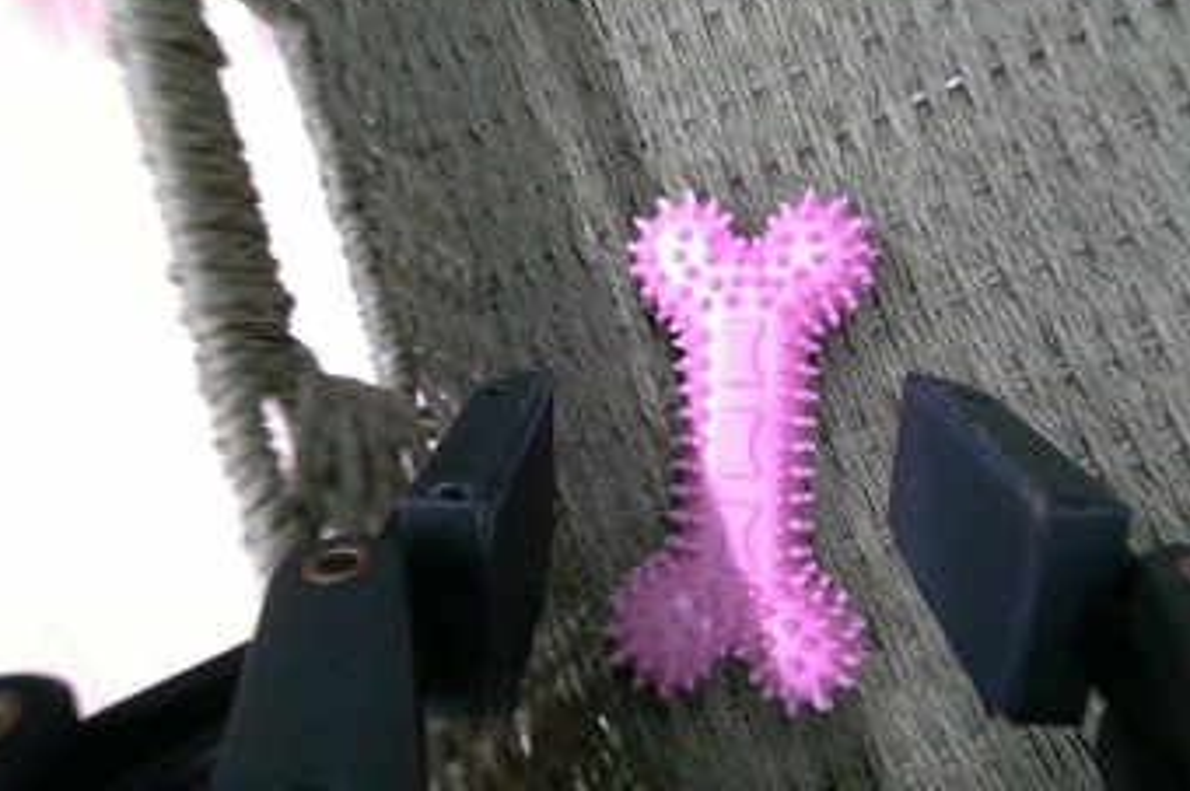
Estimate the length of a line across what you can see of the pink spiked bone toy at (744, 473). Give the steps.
Actual span: about 9.3 cm
Endpoints: (733, 652), (759, 240)
Span in pixels = sqrt((759 - 733)^2 + (652 - 240)^2) = 413 px
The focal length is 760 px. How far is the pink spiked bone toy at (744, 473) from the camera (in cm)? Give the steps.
Depth = focal length * actual span / span in pixels = 760 * 9.3 / 413 = 17.1 cm
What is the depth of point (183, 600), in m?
0.23
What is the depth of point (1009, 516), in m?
0.07
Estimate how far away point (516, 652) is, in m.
0.08
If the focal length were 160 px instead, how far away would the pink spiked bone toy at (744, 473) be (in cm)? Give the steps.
Depth = focal length * actual span / span in pixels = 160 * 9.3 / 413 = 3.6 cm
